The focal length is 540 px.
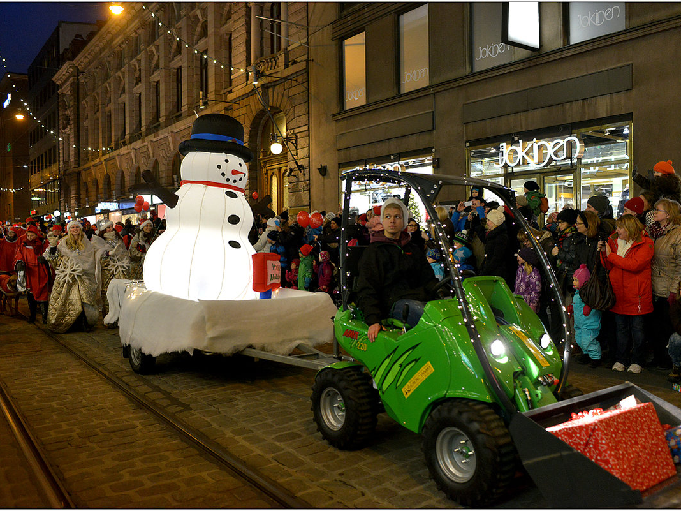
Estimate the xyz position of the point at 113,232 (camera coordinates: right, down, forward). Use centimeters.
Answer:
(-459, -47, 1113)

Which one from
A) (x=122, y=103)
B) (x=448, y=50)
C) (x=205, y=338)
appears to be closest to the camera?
(x=205, y=338)

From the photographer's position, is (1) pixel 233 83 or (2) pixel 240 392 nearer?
(2) pixel 240 392

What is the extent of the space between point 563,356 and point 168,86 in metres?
29.0

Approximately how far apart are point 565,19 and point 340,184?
8.03m

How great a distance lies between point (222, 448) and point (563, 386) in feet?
8.35

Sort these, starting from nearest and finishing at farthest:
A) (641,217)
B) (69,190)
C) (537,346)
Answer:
1. (537,346)
2. (641,217)
3. (69,190)

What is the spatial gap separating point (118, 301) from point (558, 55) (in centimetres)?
981

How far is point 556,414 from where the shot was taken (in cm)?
328

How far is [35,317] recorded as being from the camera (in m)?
11.1

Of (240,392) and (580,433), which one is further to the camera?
(240,392)

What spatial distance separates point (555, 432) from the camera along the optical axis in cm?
296

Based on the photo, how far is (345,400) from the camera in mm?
4024

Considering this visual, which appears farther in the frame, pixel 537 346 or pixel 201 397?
pixel 201 397

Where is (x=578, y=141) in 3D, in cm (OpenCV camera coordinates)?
(482, -230, 1092)

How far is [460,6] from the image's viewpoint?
13.3 metres

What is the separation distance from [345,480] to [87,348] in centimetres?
590

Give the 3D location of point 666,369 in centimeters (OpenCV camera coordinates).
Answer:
(372, 130, 613)

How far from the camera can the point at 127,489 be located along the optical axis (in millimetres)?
3562

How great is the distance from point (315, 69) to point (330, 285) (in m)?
10.2

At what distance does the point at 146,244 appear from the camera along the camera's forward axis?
10628mm

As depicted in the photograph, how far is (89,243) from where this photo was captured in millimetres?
9706

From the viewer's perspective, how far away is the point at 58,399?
18.4ft
